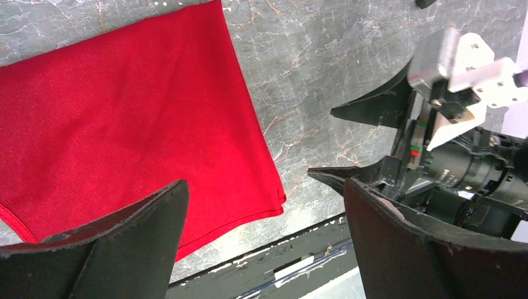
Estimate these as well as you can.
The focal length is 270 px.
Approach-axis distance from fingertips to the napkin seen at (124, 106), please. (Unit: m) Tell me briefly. 0.104 m along the approach axis.
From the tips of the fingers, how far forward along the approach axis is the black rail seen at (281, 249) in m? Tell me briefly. Close to 0.052 m.
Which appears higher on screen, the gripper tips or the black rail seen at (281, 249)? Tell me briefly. The gripper tips are higher in the image.
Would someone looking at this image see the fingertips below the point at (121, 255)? No.
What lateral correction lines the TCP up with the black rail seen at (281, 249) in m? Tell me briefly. 0.020 m right.
